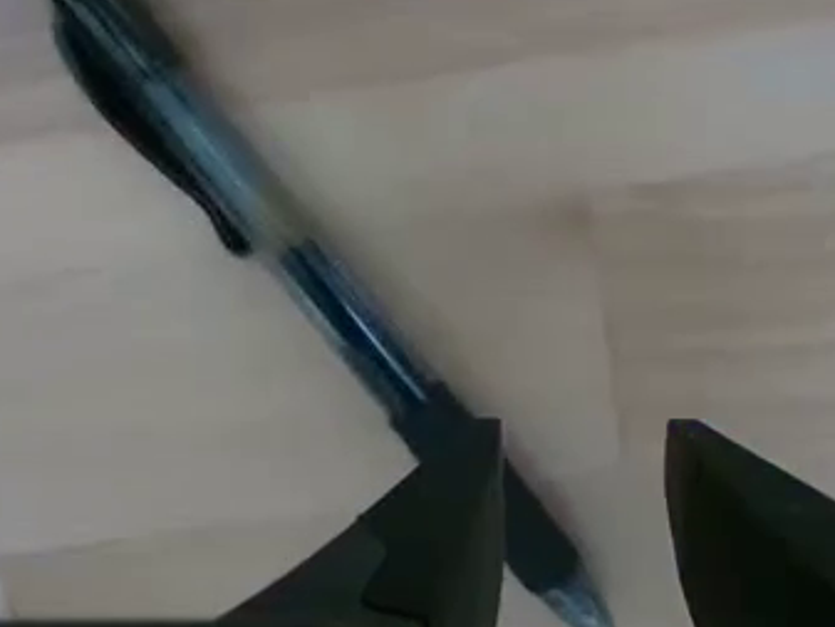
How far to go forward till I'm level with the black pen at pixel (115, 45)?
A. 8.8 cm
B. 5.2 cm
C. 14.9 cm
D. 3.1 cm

D

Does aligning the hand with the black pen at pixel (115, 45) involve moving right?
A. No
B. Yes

A

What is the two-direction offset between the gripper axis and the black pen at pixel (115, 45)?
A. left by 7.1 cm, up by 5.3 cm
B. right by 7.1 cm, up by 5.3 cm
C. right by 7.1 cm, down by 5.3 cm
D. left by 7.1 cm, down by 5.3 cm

A

